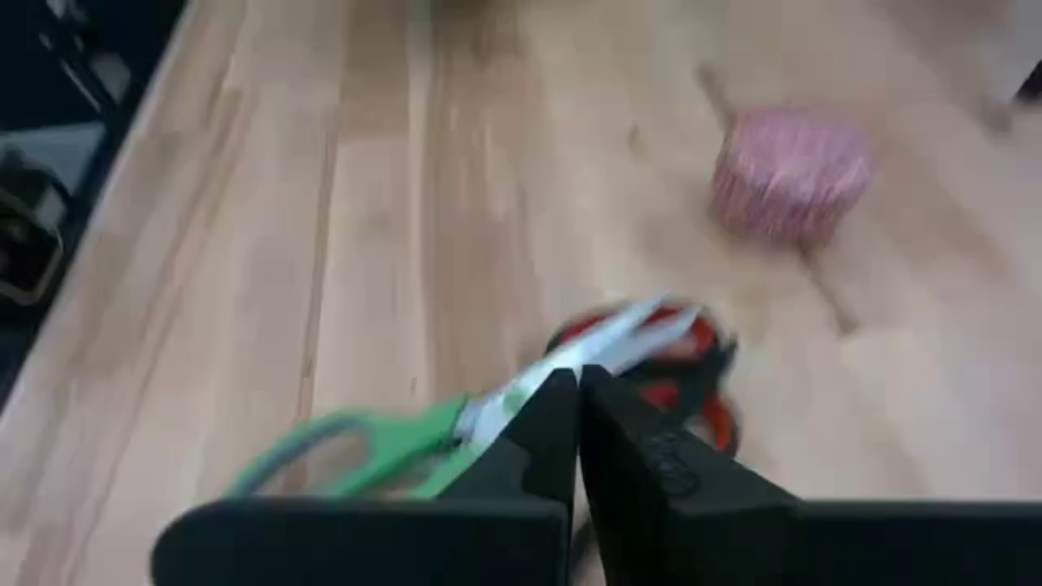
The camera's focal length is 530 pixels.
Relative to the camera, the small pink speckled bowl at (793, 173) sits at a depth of 8.6 in.
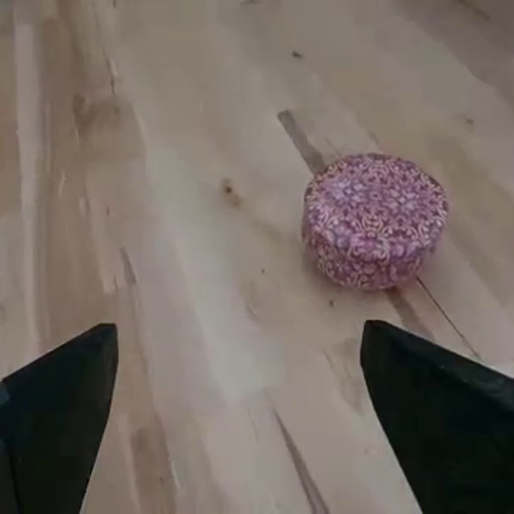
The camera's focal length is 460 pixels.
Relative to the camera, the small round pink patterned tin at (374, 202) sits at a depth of 8.0 in.
